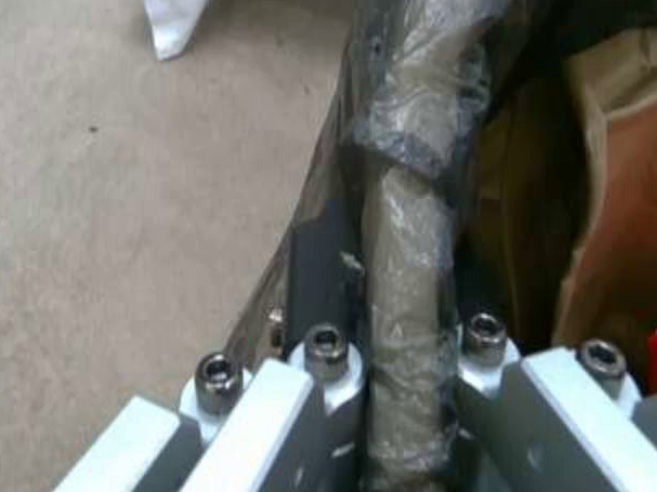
The depth of the spot at pixel column 214, row 316 is 58.5 cm.
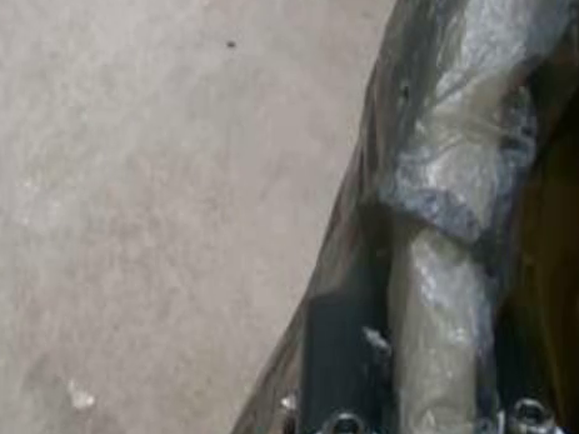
The depth of the spot at pixel column 68, row 114 is 78.7 cm.
